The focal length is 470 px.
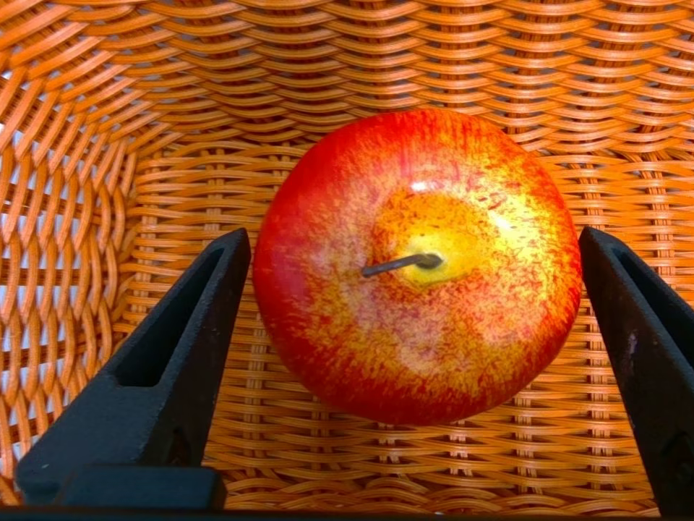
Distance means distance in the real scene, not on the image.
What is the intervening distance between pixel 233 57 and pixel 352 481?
147 mm

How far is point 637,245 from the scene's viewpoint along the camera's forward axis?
161mm

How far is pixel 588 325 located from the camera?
160 millimetres

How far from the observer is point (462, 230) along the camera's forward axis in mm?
98

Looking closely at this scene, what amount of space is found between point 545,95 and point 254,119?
0.338 feet

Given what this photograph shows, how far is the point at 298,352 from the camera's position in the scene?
104 millimetres

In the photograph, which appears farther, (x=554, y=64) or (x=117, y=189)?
(x=117, y=189)

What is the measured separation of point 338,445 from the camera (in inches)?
6.48

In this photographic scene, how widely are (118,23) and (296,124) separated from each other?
6.3 cm

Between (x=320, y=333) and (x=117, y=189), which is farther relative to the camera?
(x=117, y=189)

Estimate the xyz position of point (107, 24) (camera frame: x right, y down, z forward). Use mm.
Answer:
(-71, -70, 142)

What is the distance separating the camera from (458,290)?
9.8 centimetres

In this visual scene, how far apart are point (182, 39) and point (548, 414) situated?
17.0 centimetres

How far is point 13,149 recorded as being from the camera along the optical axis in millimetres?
148

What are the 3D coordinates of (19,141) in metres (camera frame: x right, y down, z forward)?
(-0.100, -0.036, 0.148)

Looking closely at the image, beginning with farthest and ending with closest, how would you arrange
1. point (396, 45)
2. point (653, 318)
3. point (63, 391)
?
1. point (63, 391)
2. point (396, 45)
3. point (653, 318)

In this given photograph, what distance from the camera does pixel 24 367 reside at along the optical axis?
152 millimetres

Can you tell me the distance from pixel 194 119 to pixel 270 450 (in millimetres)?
124

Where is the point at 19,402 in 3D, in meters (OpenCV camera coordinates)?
(-0.100, 0.044, 0.148)

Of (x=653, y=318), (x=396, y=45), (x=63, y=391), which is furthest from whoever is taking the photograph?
(x=63, y=391)

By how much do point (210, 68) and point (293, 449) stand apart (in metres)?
0.133

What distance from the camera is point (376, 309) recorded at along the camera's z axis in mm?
99
